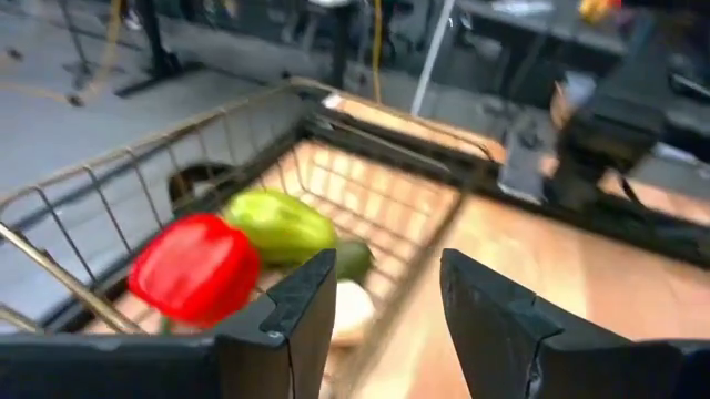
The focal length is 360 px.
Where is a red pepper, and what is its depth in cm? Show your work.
Pixel: (193, 275)
Edge pixels: (166, 316), (228, 226)
Size in the image = √((228 − 166)² + (316 − 226)²) = 109 px
Real size ≈ 7.6 cm
Distance = focal length × real size ÷ size in the image = 360 × 7.6 ÷ 109 = 25.1 cm
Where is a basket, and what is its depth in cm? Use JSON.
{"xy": [82, 217], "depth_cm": 147.8}
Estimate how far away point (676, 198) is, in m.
0.517
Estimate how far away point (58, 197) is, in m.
1.558
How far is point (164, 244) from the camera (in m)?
0.255
